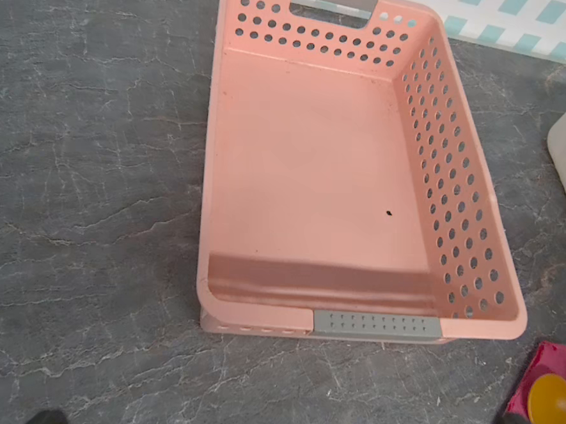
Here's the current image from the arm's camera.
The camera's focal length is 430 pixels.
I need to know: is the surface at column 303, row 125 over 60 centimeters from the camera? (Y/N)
N
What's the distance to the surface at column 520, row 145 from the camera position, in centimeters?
48.4
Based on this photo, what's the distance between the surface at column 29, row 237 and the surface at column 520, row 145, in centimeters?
49.0
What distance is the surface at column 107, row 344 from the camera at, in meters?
0.284
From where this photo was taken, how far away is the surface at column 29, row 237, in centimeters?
30.0
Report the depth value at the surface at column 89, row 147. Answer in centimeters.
34.2
